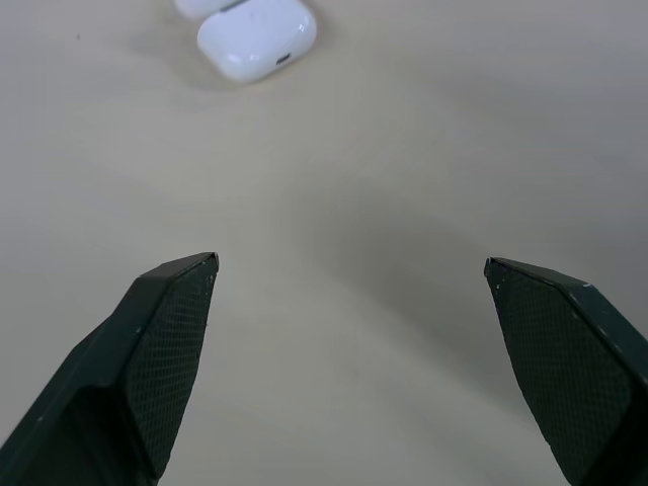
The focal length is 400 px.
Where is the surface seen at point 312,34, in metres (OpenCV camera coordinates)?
(-0.006, -0.112, 0.211)

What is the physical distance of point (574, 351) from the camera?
0.067m

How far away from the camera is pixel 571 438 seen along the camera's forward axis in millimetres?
68

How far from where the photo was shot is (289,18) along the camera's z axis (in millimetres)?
206

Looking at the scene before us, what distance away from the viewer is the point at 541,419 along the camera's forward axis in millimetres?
76

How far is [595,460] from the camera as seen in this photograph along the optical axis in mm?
62

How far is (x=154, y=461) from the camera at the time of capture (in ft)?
0.213

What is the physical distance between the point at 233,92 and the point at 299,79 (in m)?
0.036

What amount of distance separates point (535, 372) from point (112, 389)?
0.249ft

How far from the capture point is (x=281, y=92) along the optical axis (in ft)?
0.688

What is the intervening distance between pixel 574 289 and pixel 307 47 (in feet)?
0.629

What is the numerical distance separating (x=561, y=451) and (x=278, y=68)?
8.24 inches

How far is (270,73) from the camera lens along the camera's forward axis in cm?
21.5

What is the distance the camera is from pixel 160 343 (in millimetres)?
67

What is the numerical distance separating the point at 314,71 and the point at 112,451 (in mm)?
201

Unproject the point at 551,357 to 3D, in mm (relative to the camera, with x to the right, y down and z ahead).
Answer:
(43, 22, 73)

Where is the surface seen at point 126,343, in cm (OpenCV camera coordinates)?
(-3.1, 1.6, 6.1)
